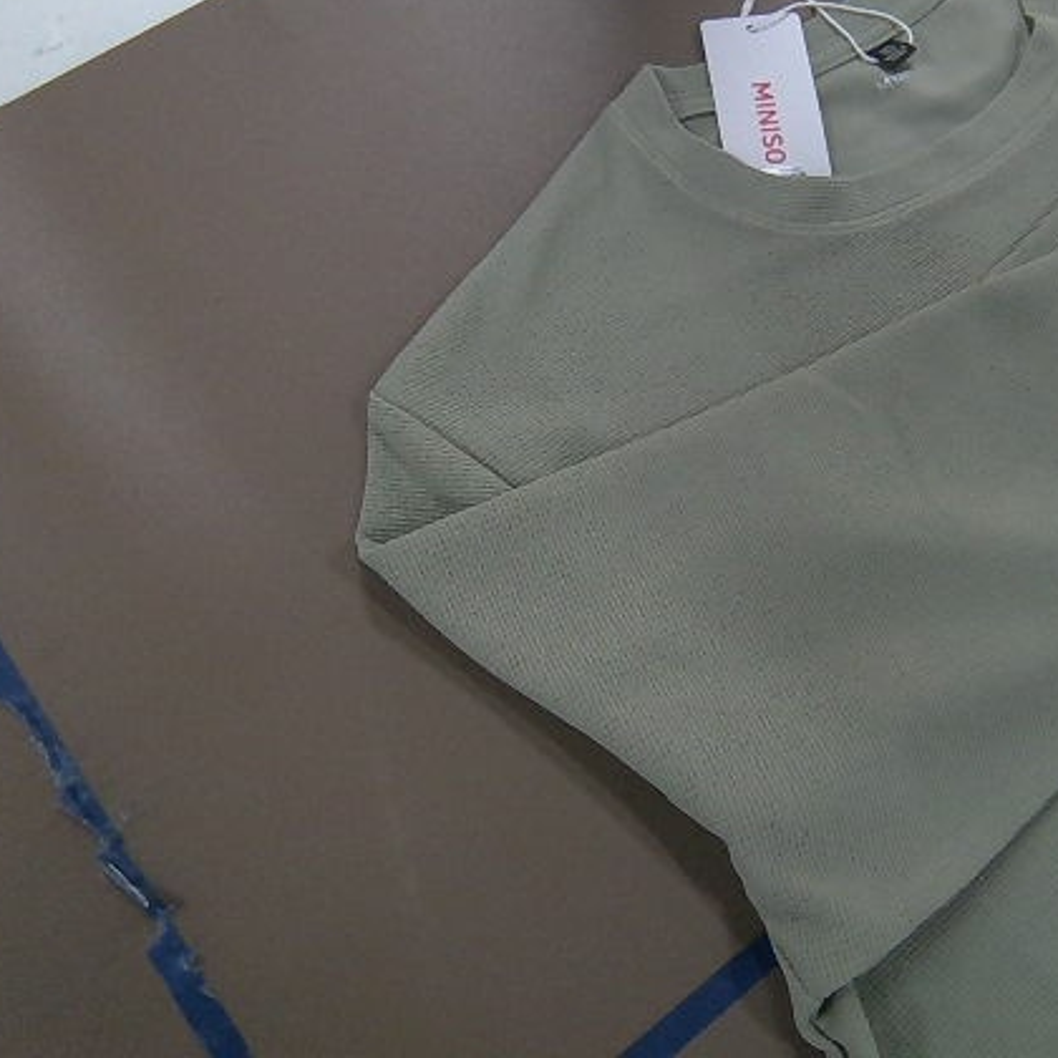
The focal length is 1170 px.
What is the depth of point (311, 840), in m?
0.35
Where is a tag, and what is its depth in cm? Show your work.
Pixel: (764, 86)
Opposite edges: (717, 108), (813, 88)
Size in pixels = sqrt((813 - 717)^2 + (108 - 88)^2) = 98 px
Physical size ≈ 3.9 cm
Distance from the camera = focal length * physical size / size in pixels = 1170 * 3.9 / 98 = 46.6 cm
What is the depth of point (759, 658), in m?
0.38
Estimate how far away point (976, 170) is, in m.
0.45
